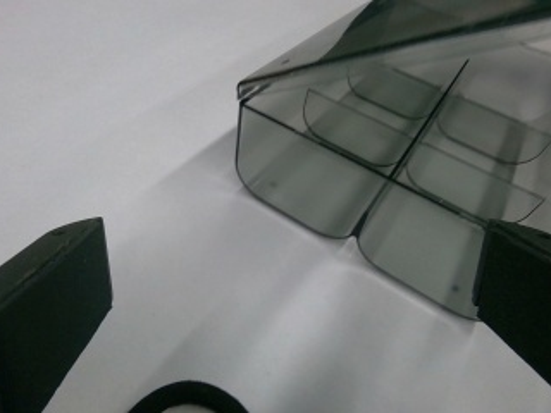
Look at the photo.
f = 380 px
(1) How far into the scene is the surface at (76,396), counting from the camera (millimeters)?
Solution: 109
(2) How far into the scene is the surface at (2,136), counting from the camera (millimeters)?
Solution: 175
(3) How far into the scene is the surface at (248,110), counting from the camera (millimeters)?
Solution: 146
